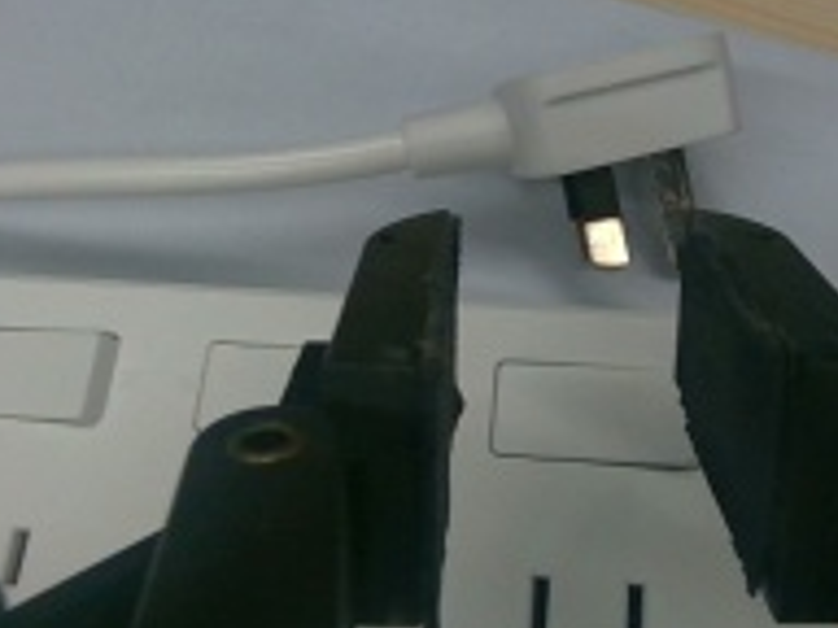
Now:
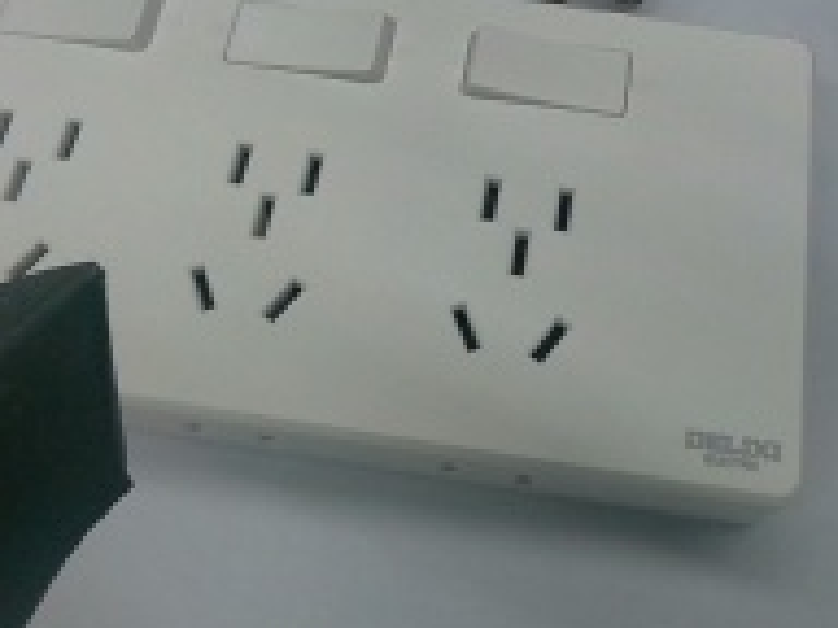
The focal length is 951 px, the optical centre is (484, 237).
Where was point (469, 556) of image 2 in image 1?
out of view
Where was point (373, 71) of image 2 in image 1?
hidden
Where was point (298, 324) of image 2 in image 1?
out of view
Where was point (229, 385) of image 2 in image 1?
out of view
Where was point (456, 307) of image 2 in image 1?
out of view
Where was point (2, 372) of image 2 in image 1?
on the gripper
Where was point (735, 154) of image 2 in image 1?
out of view
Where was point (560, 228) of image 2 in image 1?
out of view
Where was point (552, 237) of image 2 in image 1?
out of view
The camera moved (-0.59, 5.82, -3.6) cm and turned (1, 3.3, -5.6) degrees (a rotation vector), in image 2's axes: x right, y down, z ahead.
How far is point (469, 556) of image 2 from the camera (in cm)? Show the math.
In image 1: out of view, so can't triangulate
Estimated depth ≈ 16.2 cm
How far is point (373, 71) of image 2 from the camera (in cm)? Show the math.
In image 1: hidden, so can't triangulate
Estimated depth ≈ 16.9 cm
